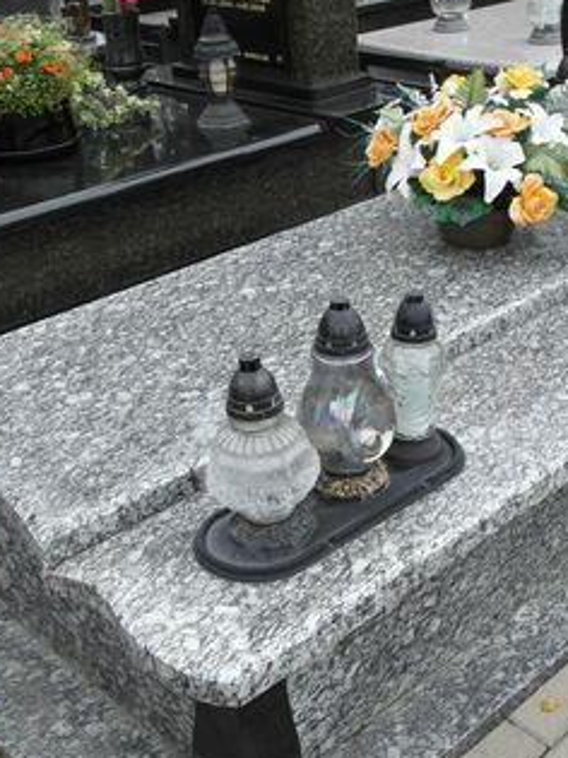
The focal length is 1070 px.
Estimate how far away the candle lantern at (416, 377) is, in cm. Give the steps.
Edge pixels: (410, 291), (414, 463)
Physical span ≈ 29.1 cm
Span in the image = √((414 - 410)² + (463 - 291)²) = 172 px
Depth = focal length · physical span / span in the image = 1070 · 29.1 / 172 = 181.0 cm
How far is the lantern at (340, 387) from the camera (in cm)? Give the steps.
Edge pixels: (330, 301), (381, 490)
Physical span ≈ 31.0 cm
Span in the image = √((381 - 330)² + (490 - 301)²) = 196 px
Depth = focal length · physical span / span in the image = 1070 · 31.0 / 196 = 169.2 cm
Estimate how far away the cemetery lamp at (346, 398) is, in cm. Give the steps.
Edge pixels: (326, 306), (376, 494)
Physical span ≈ 30.7 cm
Span in the image = √((376 - 326)² + (494 - 306)²) = 195 px
Depth = focal length · physical span / span in the image = 1070 · 30.7 / 195 = 168.5 cm
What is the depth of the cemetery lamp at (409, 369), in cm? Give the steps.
Edge pixels: (408, 292), (415, 465)
Physical span ≈ 29.3 cm
Span in the image = √((415 - 408)² + (465 - 292)²) = 173 px
Depth = focal length · physical span / span in the image = 1070 · 29.3 / 173 = 181.2 cm
